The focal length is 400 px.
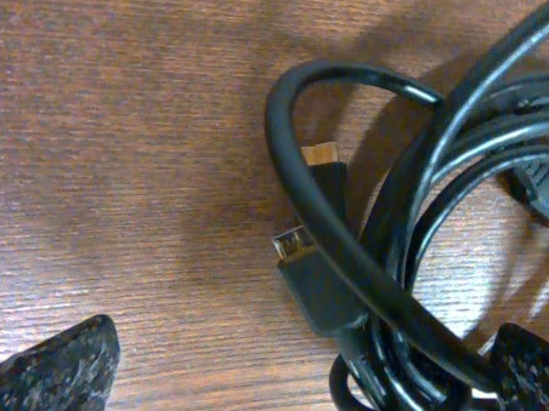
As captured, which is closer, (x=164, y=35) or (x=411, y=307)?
(x=411, y=307)

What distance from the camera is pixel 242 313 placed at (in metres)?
0.12

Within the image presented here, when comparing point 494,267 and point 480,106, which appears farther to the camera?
point 494,267

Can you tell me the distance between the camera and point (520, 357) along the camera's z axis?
0.266ft

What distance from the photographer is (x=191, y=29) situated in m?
0.12

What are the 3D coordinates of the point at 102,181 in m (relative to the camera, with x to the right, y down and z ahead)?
(-0.049, -0.007, 0.118)

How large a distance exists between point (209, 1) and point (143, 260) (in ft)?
0.26

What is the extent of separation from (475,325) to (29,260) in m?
0.14

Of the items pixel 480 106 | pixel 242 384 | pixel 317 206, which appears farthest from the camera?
pixel 242 384

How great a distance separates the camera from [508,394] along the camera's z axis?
0.280 ft

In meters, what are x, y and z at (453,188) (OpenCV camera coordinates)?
(0.049, -0.005, 0.103)

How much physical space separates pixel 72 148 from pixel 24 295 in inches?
1.75

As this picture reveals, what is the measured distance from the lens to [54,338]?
0.269ft

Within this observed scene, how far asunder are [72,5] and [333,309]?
108mm

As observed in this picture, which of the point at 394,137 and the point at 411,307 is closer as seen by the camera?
the point at 411,307

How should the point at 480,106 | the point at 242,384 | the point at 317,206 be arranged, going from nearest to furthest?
the point at 317,206, the point at 480,106, the point at 242,384

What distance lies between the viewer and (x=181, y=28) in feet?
0.38

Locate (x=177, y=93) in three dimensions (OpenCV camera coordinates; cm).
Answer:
(-2.8, -3.2, 11.7)

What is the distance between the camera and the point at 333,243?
0.218 feet

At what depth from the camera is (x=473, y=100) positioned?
0.09 m

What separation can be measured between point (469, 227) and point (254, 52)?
87mm

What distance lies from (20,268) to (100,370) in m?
0.05

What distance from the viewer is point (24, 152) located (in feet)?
0.38
